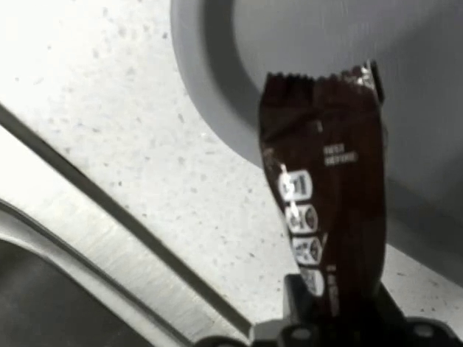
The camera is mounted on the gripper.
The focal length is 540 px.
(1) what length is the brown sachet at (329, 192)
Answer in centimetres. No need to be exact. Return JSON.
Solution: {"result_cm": 6}
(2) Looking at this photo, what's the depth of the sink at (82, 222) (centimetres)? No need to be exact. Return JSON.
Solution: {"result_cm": 24}
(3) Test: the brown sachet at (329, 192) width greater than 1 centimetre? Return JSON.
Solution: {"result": true}
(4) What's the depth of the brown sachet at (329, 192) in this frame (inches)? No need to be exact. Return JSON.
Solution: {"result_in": 5}
